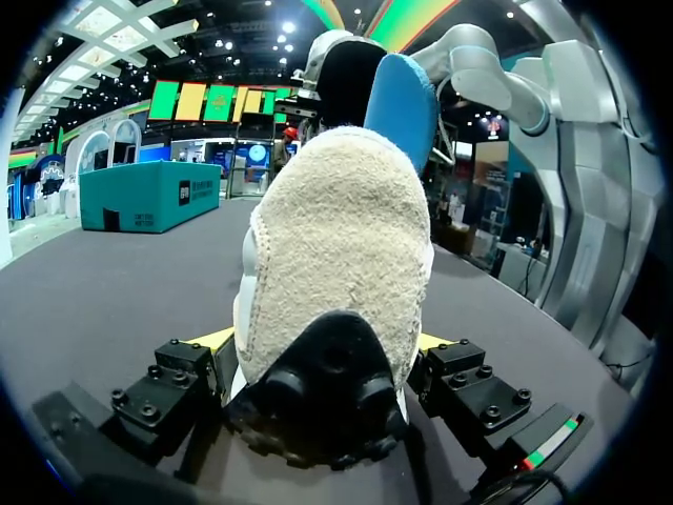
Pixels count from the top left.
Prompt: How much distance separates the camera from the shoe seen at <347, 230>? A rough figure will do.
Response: I'd estimate 7 centimeters.

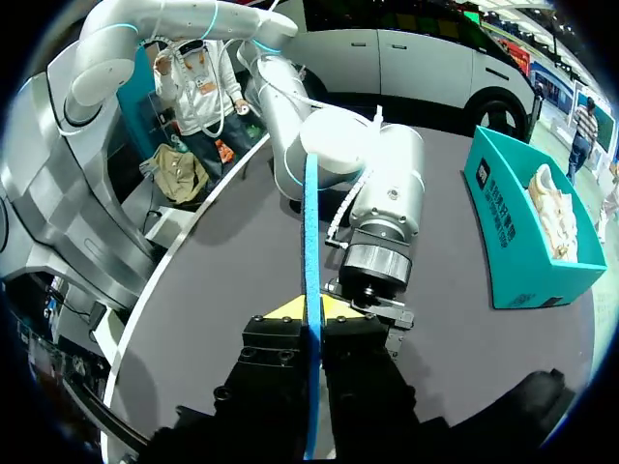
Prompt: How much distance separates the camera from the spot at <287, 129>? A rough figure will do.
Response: I'd estimate 33 centimeters.

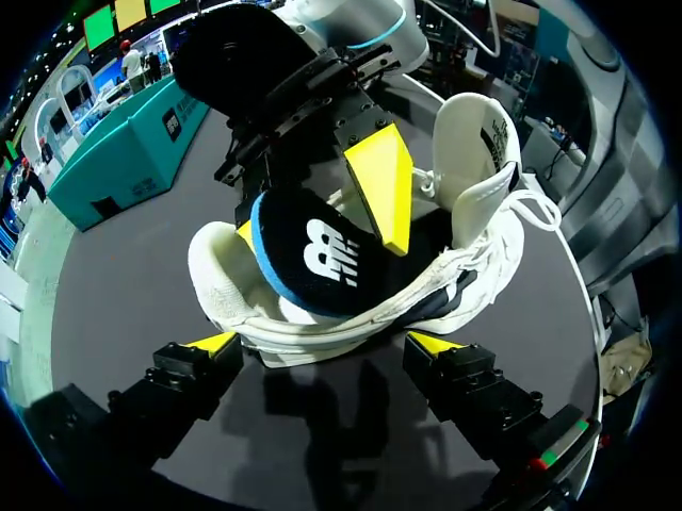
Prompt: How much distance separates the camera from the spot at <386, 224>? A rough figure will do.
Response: I'd estimate 7 centimeters.

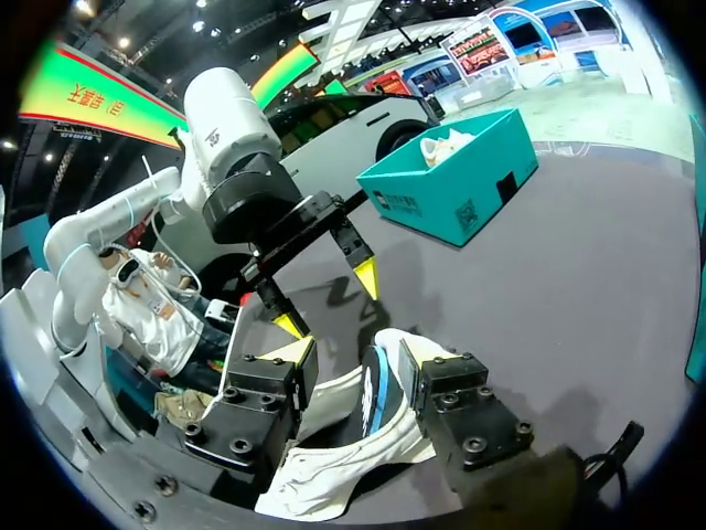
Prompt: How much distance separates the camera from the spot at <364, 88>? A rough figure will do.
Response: I'd estimate 590 centimeters.

